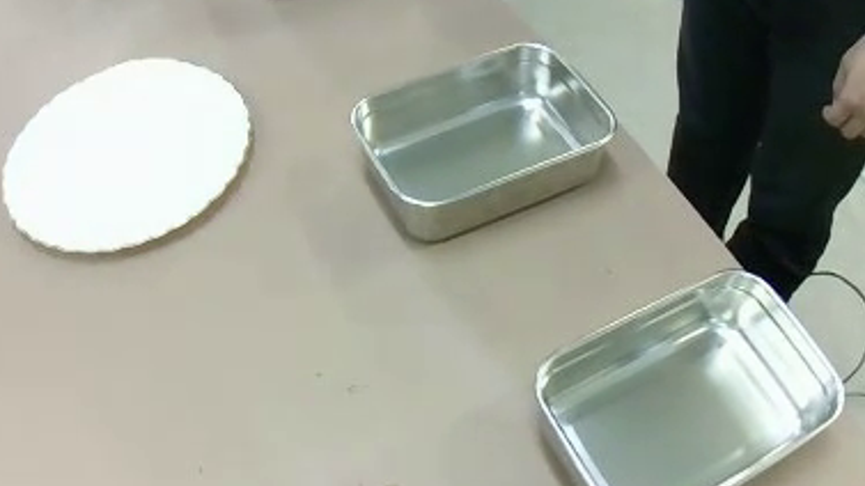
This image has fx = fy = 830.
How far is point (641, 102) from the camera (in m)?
1.916
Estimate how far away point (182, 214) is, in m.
0.632
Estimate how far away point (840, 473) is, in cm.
49.1
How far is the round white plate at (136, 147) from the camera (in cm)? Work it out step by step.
Actual span ~ 22.0 cm
Opposite edges: (10, 214), (240, 99)
Span in pixels = sqrt((240 - 10)**2 + (214 - 99)**2) = 257 px
Depth = focal length * actual span / span in pixels = 830 * 22.0 / 257 = 71.1 cm
